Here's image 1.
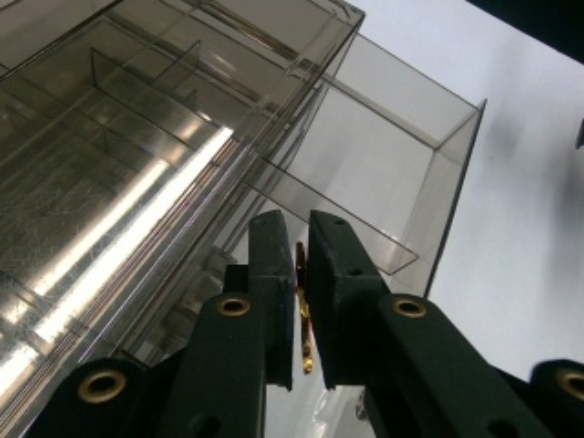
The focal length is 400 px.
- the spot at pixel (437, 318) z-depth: 7 cm
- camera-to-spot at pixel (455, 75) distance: 35 cm
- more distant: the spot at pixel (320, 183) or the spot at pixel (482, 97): The spot at pixel (482, 97)
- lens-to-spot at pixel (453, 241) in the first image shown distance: 27 cm
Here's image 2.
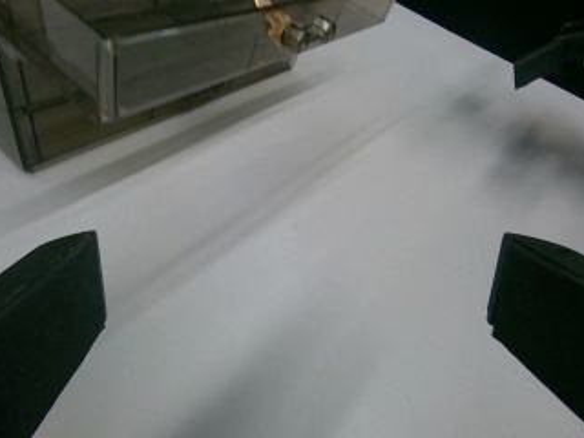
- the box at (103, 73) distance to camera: 12 cm
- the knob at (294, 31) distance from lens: 19 cm
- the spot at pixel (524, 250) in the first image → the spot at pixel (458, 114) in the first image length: 16 cm
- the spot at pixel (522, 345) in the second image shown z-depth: 8 cm
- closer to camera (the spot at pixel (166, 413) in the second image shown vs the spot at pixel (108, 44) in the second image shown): The spot at pixel (108, 44) in the second image shown
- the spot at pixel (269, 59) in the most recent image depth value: 19 cm
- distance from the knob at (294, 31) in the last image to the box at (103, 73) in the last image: 10 cm
